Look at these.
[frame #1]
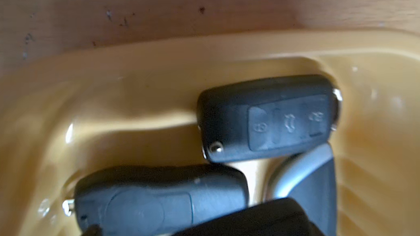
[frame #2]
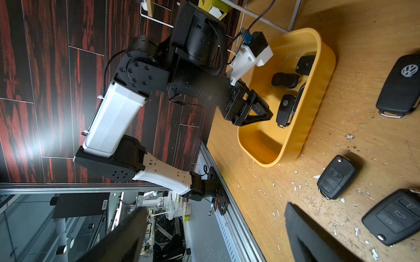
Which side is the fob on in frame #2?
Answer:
right
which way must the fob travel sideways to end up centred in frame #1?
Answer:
right
